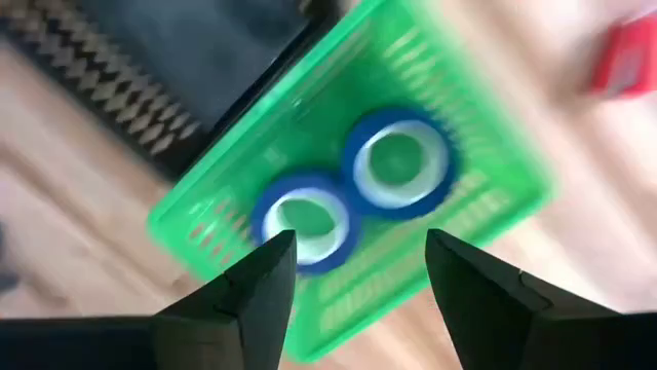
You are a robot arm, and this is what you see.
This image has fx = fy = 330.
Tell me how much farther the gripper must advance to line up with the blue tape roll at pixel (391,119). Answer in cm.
6.8 cm
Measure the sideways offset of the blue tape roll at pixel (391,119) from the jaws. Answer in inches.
right 0.7 in
